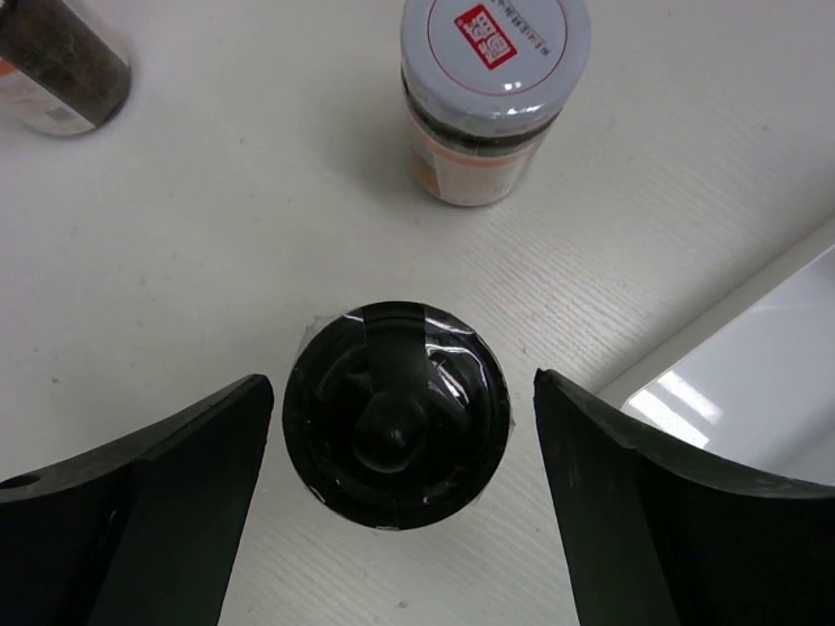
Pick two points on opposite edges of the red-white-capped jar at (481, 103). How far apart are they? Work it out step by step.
Actual span ~ 5.2 cm
Endpoints: (407, 103), (565, 103)
Apparent span = 565 - 407 = 158 px
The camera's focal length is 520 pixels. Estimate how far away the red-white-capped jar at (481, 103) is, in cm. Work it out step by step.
Depth = focal length * actual span / apparent span = 520 * 5.2 / 158 = 17.1 cm
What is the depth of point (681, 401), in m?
0.240
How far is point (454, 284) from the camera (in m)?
0.248
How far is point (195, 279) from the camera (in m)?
0.248
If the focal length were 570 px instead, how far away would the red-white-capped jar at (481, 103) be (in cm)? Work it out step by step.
Depth = focal length * actual span / apparent span = 570 * 5.2 / 158 = 18.8 cm
